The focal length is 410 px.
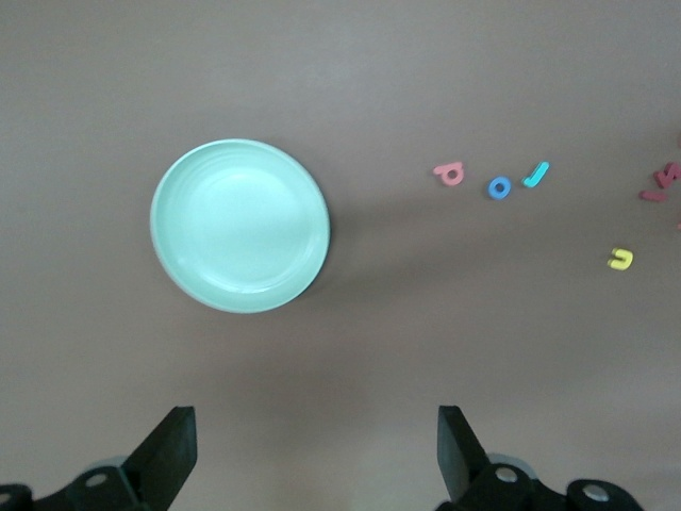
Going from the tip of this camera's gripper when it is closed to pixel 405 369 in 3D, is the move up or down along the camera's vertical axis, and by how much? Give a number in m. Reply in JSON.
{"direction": "down", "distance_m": 0.082}

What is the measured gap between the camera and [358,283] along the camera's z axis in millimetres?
507

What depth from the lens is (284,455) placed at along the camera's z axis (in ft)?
1.893

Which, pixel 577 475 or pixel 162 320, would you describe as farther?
pixel 577 475

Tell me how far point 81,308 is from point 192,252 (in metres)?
0.167

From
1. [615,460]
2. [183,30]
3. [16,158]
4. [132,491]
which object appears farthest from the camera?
[615,460]

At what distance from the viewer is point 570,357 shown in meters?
0.541

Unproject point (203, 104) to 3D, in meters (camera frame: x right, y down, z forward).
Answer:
(-0.153, -0.169, 0.447)

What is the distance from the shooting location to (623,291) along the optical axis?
51.6cm

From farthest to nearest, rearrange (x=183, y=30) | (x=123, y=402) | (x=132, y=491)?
(x=123, y=402) > (x=183, y=30) > (x=132, y=491)

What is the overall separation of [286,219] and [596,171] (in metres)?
0.363

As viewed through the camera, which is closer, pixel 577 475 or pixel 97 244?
pixel 97 244

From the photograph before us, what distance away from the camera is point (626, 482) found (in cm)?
60.2

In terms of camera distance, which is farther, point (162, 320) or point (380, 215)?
point (162, 320)

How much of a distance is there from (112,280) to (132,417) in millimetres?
197

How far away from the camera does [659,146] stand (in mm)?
467

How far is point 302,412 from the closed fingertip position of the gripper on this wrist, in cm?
42.1

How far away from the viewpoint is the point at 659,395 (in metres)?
0.560

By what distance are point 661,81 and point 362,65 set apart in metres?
0.328

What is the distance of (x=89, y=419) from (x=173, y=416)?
533 millimetres

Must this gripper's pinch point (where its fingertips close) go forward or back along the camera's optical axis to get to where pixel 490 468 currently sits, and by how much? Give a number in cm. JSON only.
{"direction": "back", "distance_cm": 5.6}

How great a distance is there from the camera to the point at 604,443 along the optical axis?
1.906 feet

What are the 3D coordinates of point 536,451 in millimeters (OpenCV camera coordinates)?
(275, 273, 583)

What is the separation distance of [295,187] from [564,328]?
385mm

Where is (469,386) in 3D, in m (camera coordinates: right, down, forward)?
(0.169, 0.170, 0.551)

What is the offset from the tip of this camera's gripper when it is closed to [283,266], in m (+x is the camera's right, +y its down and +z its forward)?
(-0.061, -0.054, 0.327)

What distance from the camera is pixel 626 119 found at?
1.503 feet
